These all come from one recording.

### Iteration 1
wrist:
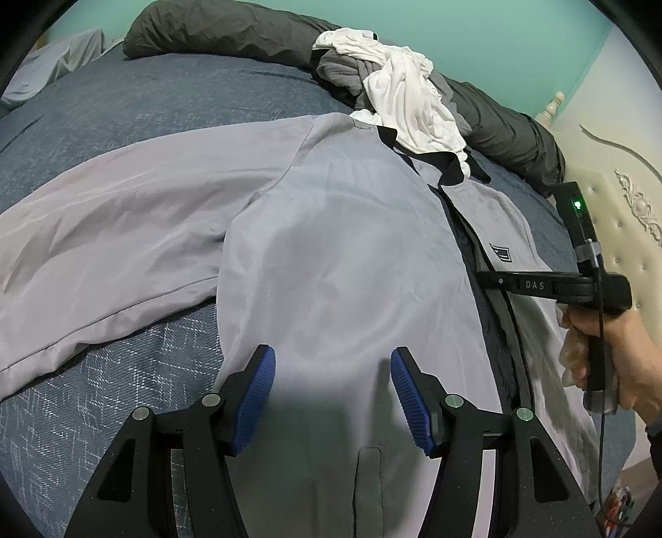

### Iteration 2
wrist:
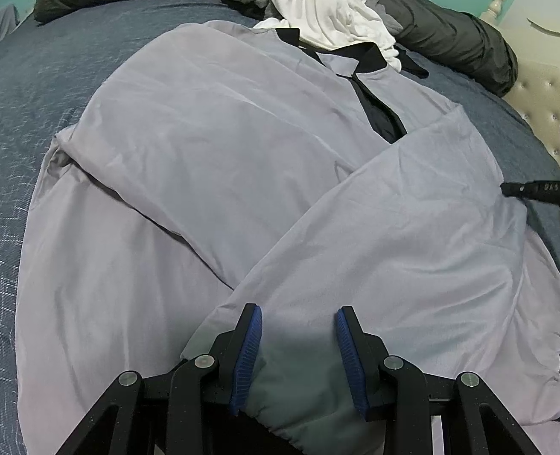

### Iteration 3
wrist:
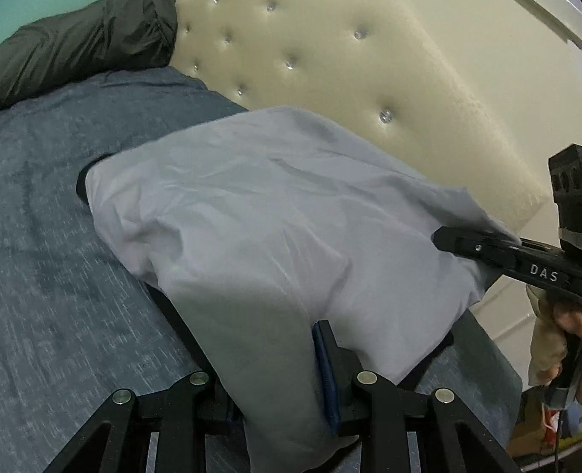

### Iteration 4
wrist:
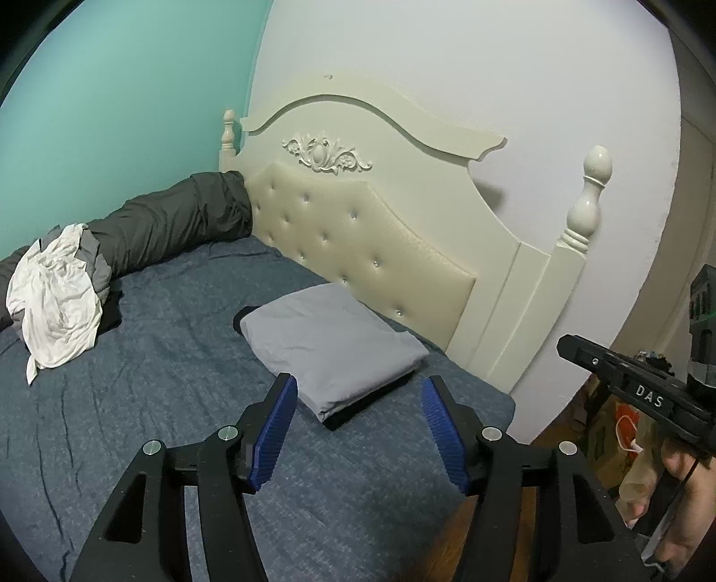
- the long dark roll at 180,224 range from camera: 85.0 centimeters
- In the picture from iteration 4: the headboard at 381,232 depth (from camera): 65.7 centimeters
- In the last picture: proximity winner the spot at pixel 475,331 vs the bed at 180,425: the bed at 180,425
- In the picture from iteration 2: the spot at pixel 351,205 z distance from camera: 15.3 centimeters
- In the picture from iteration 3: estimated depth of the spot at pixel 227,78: 46.1 centimeters
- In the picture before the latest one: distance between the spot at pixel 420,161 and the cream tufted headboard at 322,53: 21.4 centimeters
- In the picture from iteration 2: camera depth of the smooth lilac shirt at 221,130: 15.6 centimeters
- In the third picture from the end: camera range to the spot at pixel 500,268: 15.2 centimeters
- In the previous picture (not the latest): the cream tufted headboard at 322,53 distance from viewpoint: 32.0 centimeters
